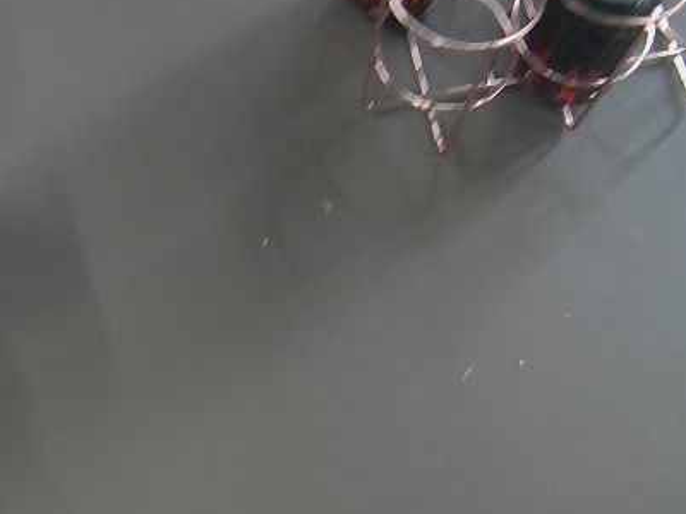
From the viewpoint of this photo, the surface at [76, 281] is 0.447 m away.
Depth comparison of the surface at [119, 511] and the surface at [609, 225]: the farther is the surface at [609, 225].
The camera is separated from the surface at [422, 432] by 0.444 m.
The range from the camera to the surface at [180, 307] is 0.449 m.
As the crow flies, the surface at [76, 281] to the surface at [119, 511] is 0.130 m.
From the viewpoint of this photo, the surface at [199, 322] is 0.448 m away.
